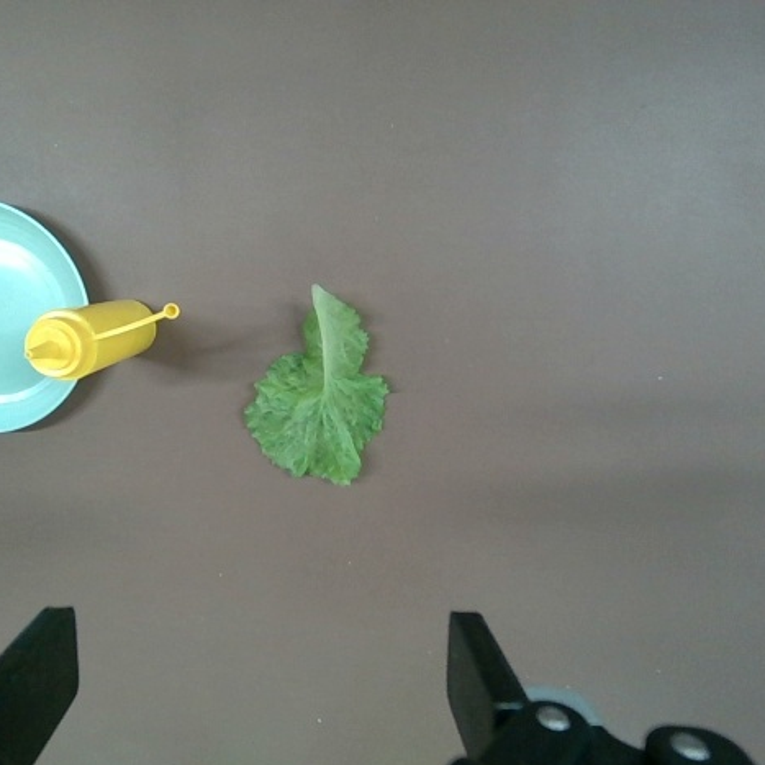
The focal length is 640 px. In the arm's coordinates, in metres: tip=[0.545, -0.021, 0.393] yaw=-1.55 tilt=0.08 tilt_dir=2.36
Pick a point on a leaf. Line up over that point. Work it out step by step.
Leaf: at (315, 413)
Spot straight below the gripper: (318, 389)
Offset right in the picture ≈ -0.003 m
Offset up in the picture ≈ -0.021 m
Picture right, in the arm's axes = (cos(yaw), sin(yaw)) = (cos(-1.55), sin(-1.55)) = (0.021, -1.000)
Picture up, in the arm's axes = (-sin(yaw), cos(yaw)) = (1.000, 0.021)
Move = offset right · picture right + offset up · picture up = -0.003 · (0.021, -1.000) + (-0.021) · (1.000, 0.021) = (-0.021, 0.003) m
New position = tip + move = (0.545, -0.021) + (-0.021, 0.003) = (0.524, -0.018) m
Length of the move = √((-0.021)² + 0.003²) = 0.021 m
Lined up before moving (within 0.02 m)? 0.021 ≥ 0.02, so no
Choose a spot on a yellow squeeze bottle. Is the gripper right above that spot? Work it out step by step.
Yellow squeeze bottle: at (71, 343)
Spot straight below the gripper: (318, 389)
Offset right in the picture ≈ -0.152 m
Offset up in the picture ≈ 0.054 m
Picture right, in the arm's axes = (cos(yaw), sin(yaw)) = (cos(-1.55), sin(-1.55)) = (0.021, -1.000)
Picture up, in the arm's axes = (-sin(yaw), cos(yaw)) = (1.000, 0.021)
Move = offset right · picture right + offset up · picture up = -0.152 · (0.021, -1.000) + 0.054 · (1.000, 0.021) = (0.051, 0.153) m
New position = tip + move = (0.545, -0.021) + (0.051, 0.153) = (0.596, 0.132) m
Length of the move = √(0.051² + 0.153²) = 0.161 m
Lined up (within 0.02 m)? 0.161 ≥ 0.02, so no
